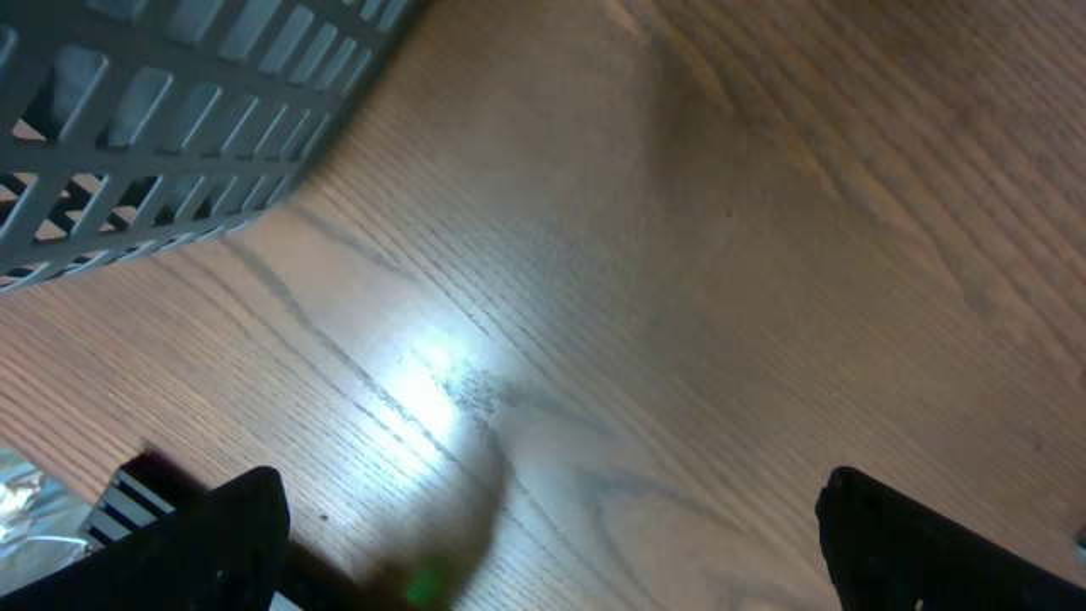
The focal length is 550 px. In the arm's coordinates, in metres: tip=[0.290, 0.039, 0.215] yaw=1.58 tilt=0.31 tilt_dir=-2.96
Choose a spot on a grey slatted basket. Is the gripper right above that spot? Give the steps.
Grey slatted basket: pixel (179, 100)
Where the gripper would land: (566, 306)
Error right in the image: about -0.117 m
Error up in the image: about 0.083 m
Image right, in the arm's axes = (cos(yaw), sin(yaw)) = (cos(1.58), sin(1.58)) = (-0.009, 1.000)
Image up, in the arm's axes = (-sin(yaw), cos(yaw)) = (-1.000, -0.009)
Move = error right * image right + error up * image up = -0.117 * (-0.009, 1.000) + 0.083 * (-1.000, -0.009) = (-0.082, -0.118) m
Goal = tip + move = (0.290, 0.039) + (-0.082, -0.118) = (0.208, -0.079) m
Distance to move = sqrt((-0.082)^2 + (-0.118)^2) = 0.144 m
Lined up (within 0.02 m)? 0.144 >= 0.02, so no
